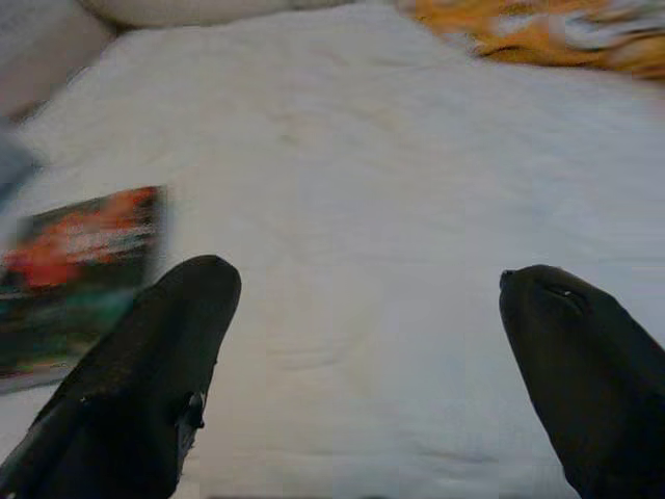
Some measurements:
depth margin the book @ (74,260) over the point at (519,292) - 28.9 cm
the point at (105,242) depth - 39.8 cm
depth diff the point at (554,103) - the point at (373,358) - 26.1 cm
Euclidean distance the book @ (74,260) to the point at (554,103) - 60.2 cm
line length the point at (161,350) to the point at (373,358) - 26.3 cm
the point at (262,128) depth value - 59.8 cm
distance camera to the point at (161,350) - 6.5 cm
